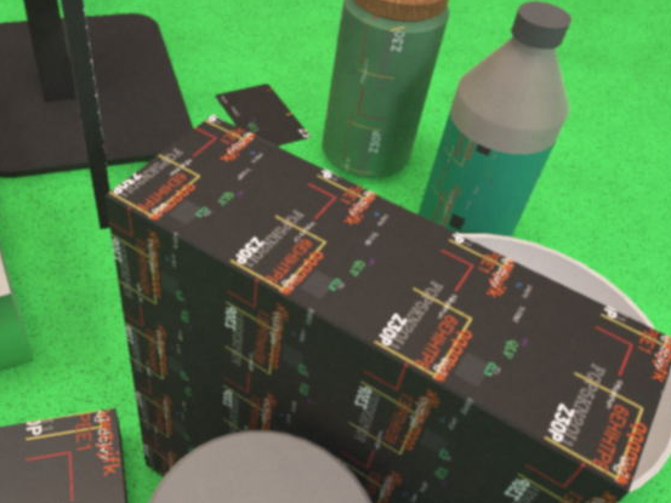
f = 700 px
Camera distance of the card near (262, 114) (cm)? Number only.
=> 61.2
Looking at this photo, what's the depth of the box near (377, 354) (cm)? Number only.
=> 20.5
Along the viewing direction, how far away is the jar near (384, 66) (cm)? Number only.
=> 49.1
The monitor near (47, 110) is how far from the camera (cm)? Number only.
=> 56.3
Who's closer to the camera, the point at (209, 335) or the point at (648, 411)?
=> point at (648, 411)
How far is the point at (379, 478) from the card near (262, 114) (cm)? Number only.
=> 42.3
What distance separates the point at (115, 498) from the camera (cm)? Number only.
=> 33.4
